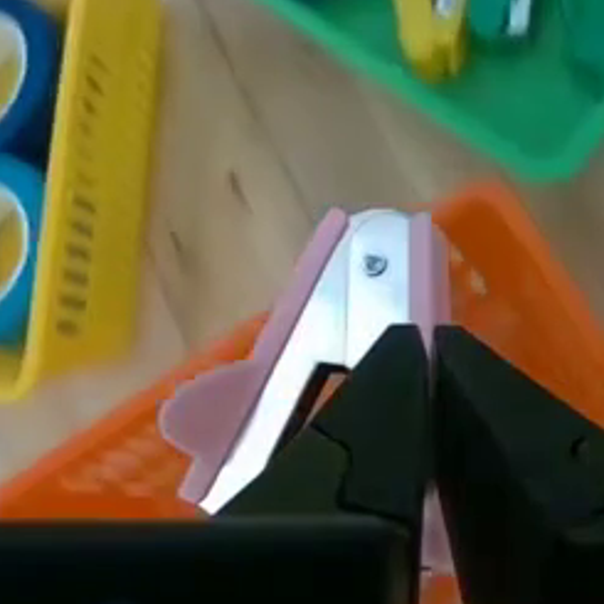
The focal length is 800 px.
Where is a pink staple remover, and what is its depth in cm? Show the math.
Position in the image: (366, 287)
Edges: (190, 502), (430, 221)
Size in pixels = sqrt((430 - 190)**2 + (502 - 221)**2) = 370 px
True size ~ 5.8 cm
Depth = focal length * true size / size in pixels = 800 * 5.8 / 370 = 12.5 cm
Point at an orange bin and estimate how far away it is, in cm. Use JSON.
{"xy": [109, 474], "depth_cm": 19.9}
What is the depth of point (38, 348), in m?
0.199
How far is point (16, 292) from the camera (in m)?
0.241
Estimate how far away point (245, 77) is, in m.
0.264
